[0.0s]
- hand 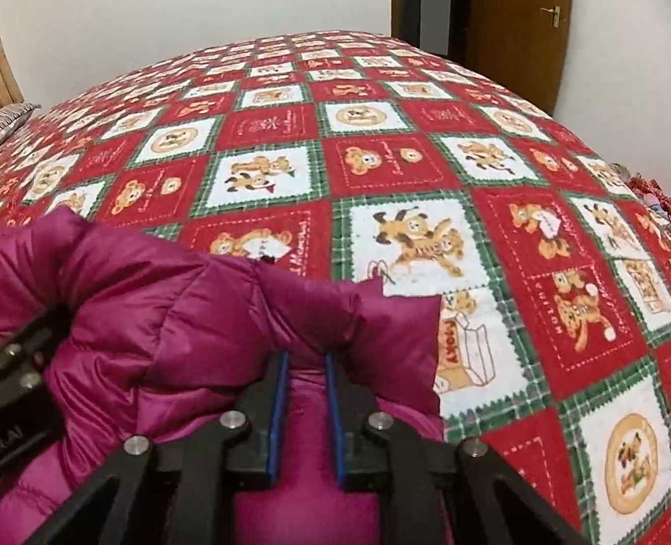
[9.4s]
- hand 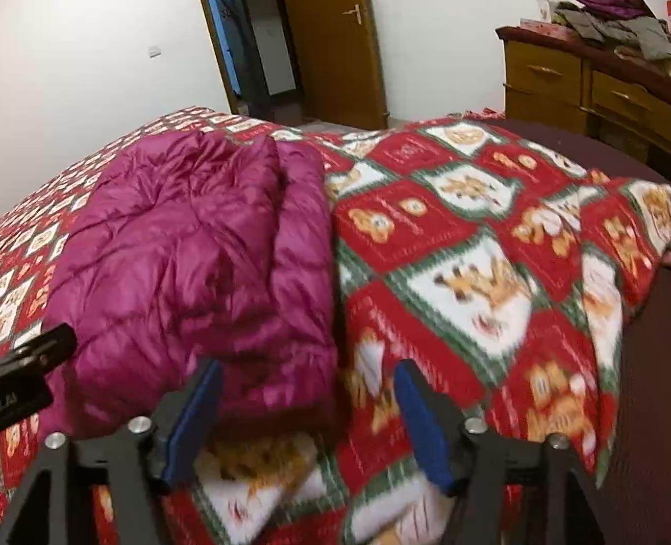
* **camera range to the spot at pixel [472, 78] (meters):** 1.378
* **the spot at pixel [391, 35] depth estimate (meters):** 1.625
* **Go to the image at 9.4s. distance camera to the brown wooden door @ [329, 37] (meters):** 1.925
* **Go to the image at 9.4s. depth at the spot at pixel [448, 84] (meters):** 1.547
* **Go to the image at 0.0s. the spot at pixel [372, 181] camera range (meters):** 0.224
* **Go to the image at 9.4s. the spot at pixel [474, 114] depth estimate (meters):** 1.405
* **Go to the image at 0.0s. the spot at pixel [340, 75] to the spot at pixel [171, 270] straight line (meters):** 0.443
